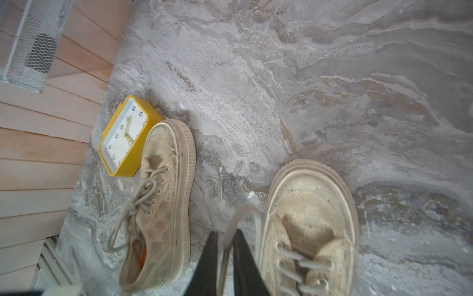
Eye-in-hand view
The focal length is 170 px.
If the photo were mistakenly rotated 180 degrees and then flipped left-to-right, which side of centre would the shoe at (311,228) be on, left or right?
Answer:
right
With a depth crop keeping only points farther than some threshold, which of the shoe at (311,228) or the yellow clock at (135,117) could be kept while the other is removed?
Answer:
the yellow clock
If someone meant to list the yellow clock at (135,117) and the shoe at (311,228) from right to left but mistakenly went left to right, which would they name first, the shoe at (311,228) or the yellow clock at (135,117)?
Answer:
the yellow clock
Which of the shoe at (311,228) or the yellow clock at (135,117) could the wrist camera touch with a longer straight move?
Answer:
the yellow clock
